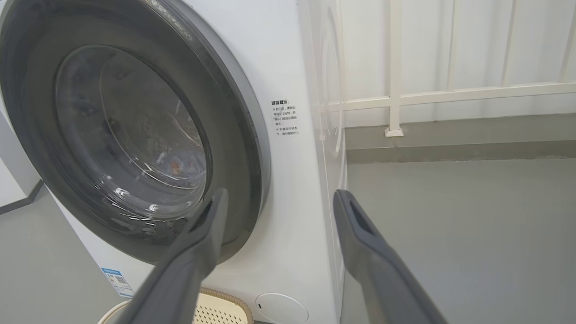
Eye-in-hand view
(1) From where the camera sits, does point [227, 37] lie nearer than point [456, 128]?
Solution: Yes
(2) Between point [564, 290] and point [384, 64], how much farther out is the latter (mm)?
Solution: Approx. 479mm
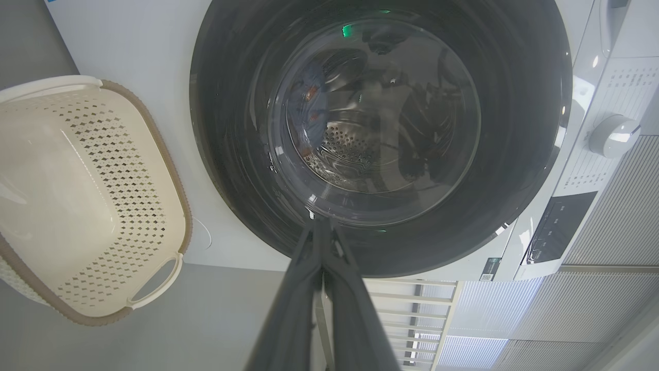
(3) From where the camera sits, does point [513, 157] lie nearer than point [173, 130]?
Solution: Yes
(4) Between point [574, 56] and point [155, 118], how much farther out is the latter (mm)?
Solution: Approx. 137mm
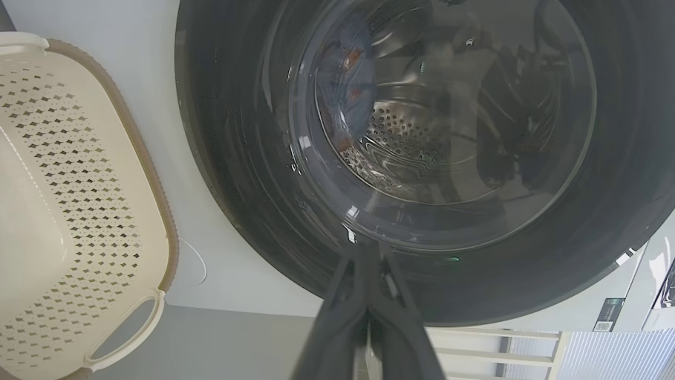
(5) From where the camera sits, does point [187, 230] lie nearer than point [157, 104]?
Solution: No
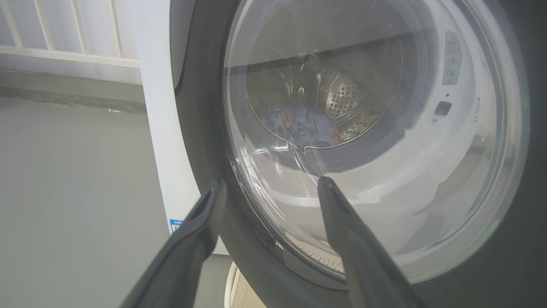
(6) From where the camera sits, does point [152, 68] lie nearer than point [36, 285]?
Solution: Yes
